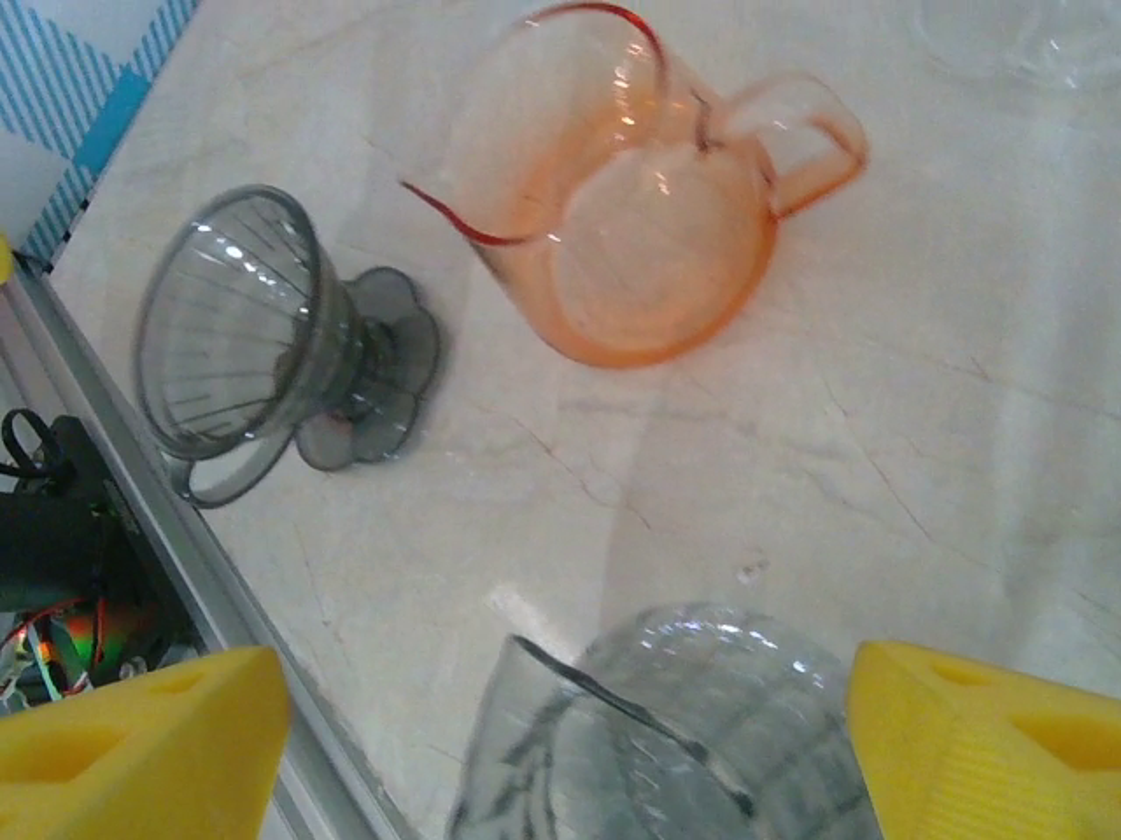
Measured side to side, is the grey dripper larger than 4.9cm? Write 1 for yes and 0 for no.
1

